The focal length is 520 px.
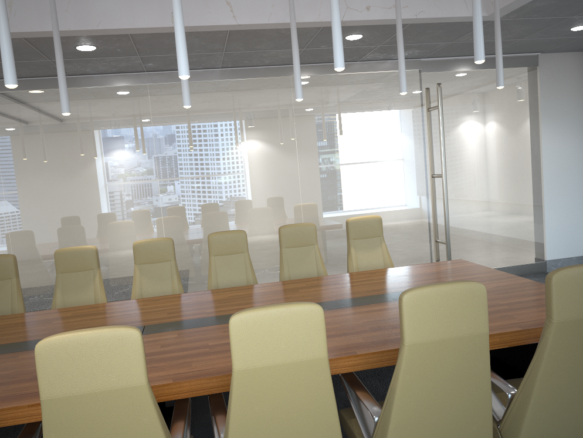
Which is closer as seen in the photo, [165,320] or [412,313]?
[412,313]

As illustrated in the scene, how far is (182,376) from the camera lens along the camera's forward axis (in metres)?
2.96

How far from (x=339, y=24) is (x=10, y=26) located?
130 inches

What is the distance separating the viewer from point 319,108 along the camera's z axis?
7594 mm

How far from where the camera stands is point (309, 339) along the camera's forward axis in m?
2.35

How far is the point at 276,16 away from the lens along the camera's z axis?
5246 mm

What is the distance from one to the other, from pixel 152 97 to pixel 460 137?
4.64 m

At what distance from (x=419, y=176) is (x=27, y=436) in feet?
21.2

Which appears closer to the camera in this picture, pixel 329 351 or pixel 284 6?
pixel 329 351

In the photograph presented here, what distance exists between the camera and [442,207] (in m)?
8.10

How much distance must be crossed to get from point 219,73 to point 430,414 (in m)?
5.80

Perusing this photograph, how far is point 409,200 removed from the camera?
7950 mm

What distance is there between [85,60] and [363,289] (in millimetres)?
4233

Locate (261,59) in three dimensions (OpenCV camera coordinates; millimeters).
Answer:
(-394, -2117, 6923)

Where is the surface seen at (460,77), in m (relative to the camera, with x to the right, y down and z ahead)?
(2.60, -2.17, 7.99)

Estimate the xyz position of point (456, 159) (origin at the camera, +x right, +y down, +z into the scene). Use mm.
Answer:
(2554, -924, 8079)

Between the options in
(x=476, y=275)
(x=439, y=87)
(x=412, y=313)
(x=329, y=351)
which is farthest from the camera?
(x=439, y=87)

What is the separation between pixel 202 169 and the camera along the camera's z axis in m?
7.35

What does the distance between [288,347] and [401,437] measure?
82 cm

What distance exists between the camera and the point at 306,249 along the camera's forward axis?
5879 millimetres

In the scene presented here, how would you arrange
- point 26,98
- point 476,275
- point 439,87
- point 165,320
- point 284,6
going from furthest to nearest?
point 439,87 → point 26,98 → point 284,6 → point 476,275 → point 165,320

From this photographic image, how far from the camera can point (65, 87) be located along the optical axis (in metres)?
4.33
